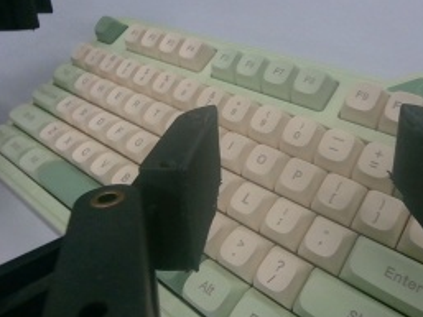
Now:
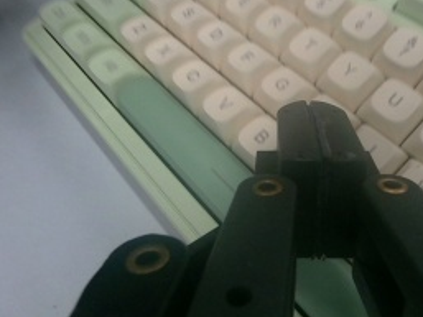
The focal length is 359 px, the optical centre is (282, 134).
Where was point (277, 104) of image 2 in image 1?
[136, 155]
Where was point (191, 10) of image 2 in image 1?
[85, 109]
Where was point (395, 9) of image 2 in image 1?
[212, 75]
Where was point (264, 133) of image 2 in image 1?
[127, 175]
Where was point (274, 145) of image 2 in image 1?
[133, 180]
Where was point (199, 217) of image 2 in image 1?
hidden
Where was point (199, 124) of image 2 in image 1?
[93, 181]
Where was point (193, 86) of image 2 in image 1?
[85, 157]
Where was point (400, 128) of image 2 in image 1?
hidden
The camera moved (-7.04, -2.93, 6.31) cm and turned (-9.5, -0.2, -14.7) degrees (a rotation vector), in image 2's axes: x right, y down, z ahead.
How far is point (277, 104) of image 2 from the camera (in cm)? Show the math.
In image 1: (136, 155)
Lens distortion: small
Corrected for the turn = (136, 155) rotated by (9.5, 0.2, 14.7) degrees = (143, 58)
Shift in x = 143 − 277 = -134 px
Pixels from centre = 143 − 282 = -139 px
Depth = (focal length × move right − pixels from centre × move ahead) ÷ shift = (359 × (-7.04) − (-139) × 6.31) ÷ (-134) = (-2527.36 − (-877.09)) ÷ (-134) = -1650.27 ÷ (-134) = 12.3 cm
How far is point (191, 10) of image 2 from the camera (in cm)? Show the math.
In image 1: (85, 109)
Lens distortion: small
Corrected for the turn = (85, 109) rotated by (9.5, 0.2, 14.7) degrees = (100, -3)
Shift in x = 100 − 191 = -91 px
Pixels from centre = 100 − 282 = -182 px
Depth = (focal length × move right − pixels from centre × move ahead) ÷ shift = (359 × (-7.04) − (-182) × 6.31) ÷ (-91) = (-2527.36 − (-1148.42)) ÷ (-91) = -1378.94 ÷ (-91) = 15.2 cm
